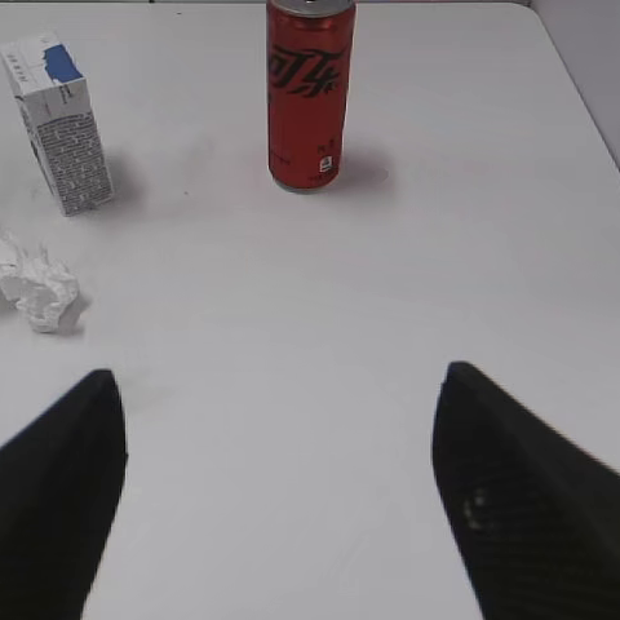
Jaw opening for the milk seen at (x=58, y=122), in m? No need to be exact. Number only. 0.04
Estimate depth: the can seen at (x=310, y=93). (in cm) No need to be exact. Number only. 41
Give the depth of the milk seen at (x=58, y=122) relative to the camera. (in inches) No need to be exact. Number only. 16
